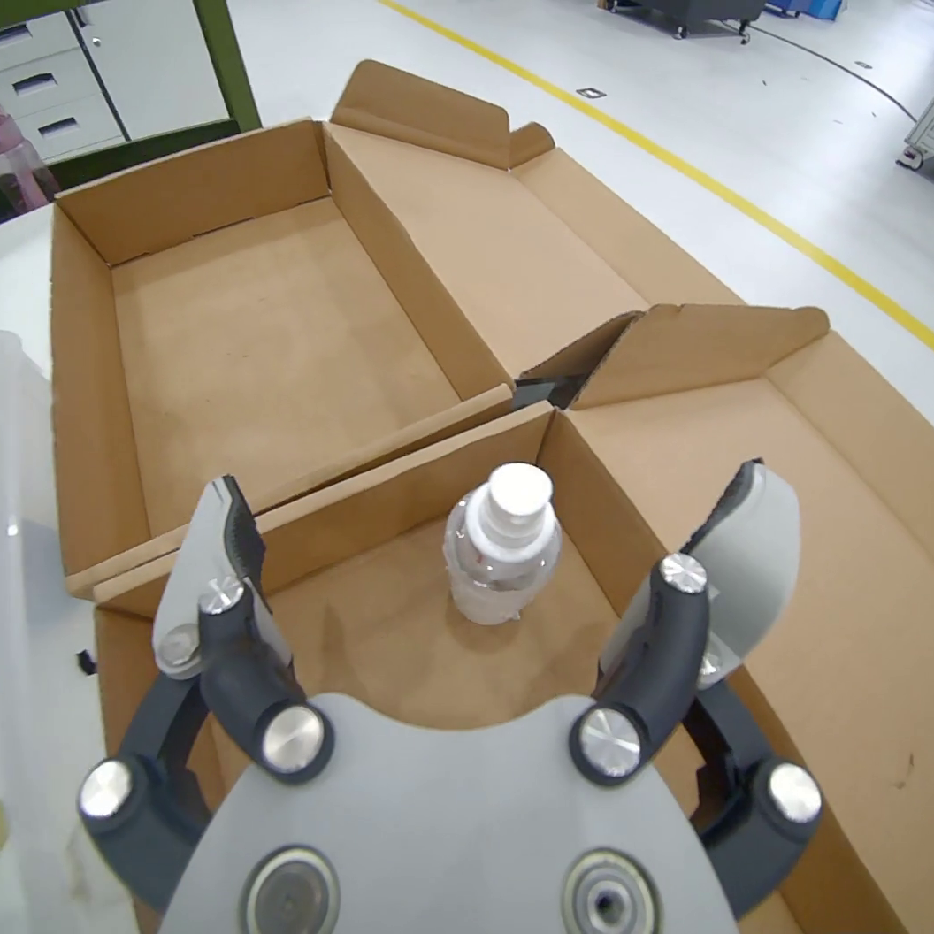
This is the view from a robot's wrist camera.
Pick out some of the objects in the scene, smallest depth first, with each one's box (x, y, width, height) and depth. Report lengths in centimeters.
- clear plastic bottle: [443, 463, 119, 162]; 11.6 cm
- brown cardboard box: [51, 62, 685, 533]; 31.9 cm

